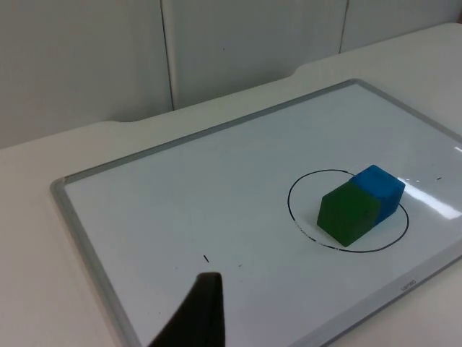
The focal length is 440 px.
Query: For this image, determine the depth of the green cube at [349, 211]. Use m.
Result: around 0.498 m
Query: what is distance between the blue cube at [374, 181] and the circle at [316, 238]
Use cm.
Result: around 9.9 cm
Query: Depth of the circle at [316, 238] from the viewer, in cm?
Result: around 53.2 cm
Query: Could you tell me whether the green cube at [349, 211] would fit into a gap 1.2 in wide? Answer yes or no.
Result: no
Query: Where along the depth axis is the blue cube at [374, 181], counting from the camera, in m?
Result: around 0.536 m
